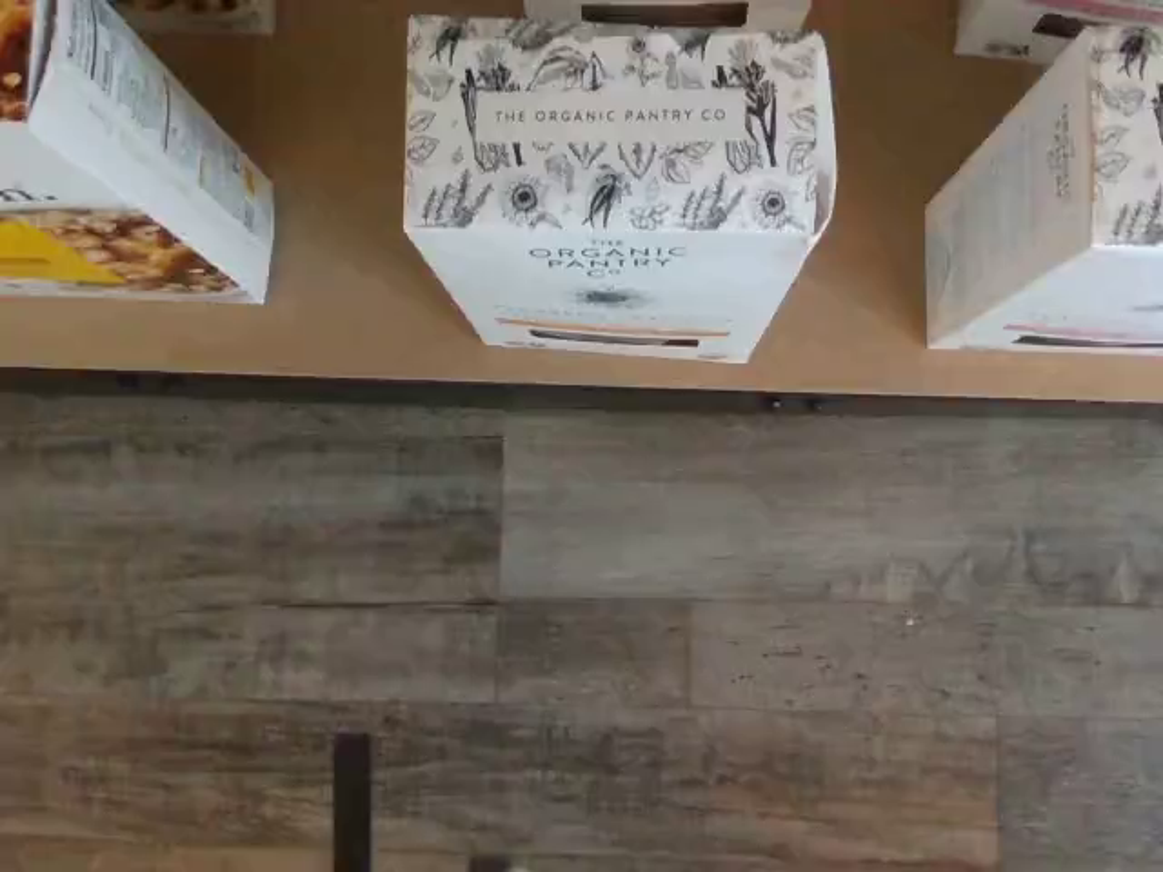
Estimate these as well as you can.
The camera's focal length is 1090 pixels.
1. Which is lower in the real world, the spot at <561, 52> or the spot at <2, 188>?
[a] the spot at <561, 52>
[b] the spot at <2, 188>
b
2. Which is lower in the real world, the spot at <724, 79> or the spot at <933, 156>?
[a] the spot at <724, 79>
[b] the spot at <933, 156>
b
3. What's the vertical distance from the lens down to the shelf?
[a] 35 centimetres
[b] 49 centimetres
b
